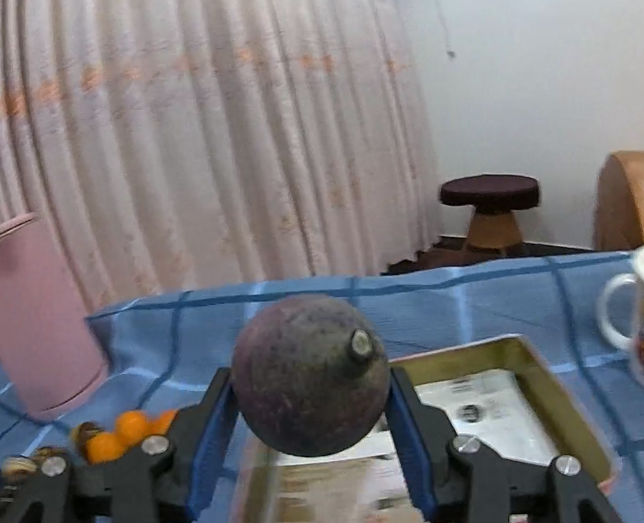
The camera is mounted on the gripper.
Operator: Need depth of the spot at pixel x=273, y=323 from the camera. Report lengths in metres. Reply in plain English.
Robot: From the lens, the spot at pixel x=273, y=323 is about 0.097 m away.
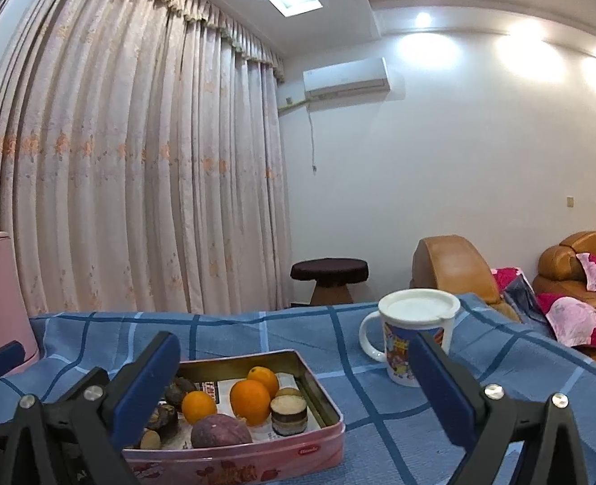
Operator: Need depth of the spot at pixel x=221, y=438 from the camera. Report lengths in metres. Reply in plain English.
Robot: From the lens, the spot at pixel x=221, y=438 is about 0.158 m away.
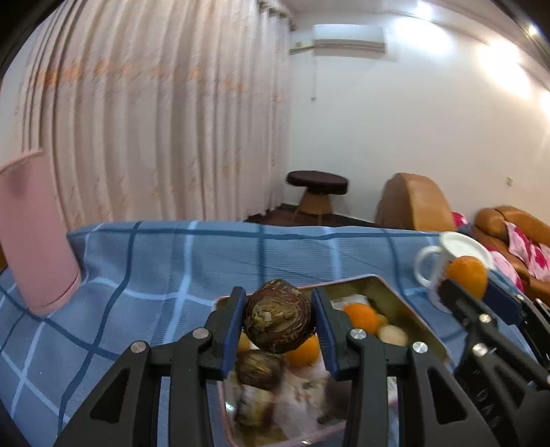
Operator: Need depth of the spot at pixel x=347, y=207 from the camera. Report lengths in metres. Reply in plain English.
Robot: From the lens, the spot at pixel x=347, y=207 is about 2.470 m away.
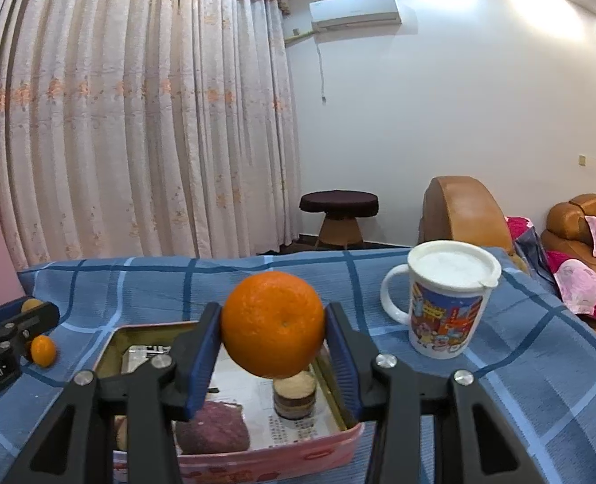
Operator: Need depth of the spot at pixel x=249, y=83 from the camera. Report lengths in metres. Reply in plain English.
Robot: From the lens, the spot at pixel x=249, y=83 is about 1.805 m away.
